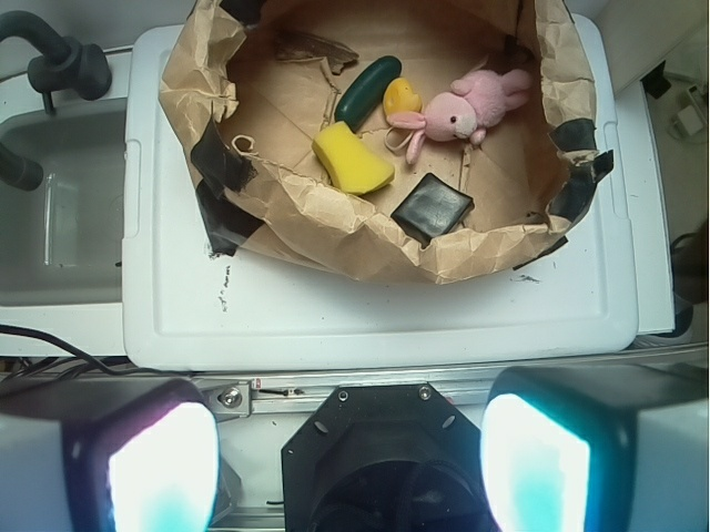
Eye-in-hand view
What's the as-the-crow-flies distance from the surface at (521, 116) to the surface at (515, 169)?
~1.6 inches
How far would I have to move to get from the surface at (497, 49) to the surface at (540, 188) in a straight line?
~4.6 inches
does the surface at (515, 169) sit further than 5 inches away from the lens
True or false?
true
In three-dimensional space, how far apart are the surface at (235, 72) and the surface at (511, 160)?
~9.2 inches
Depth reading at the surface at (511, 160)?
~11.2 inches
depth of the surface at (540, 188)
~10.7 inches
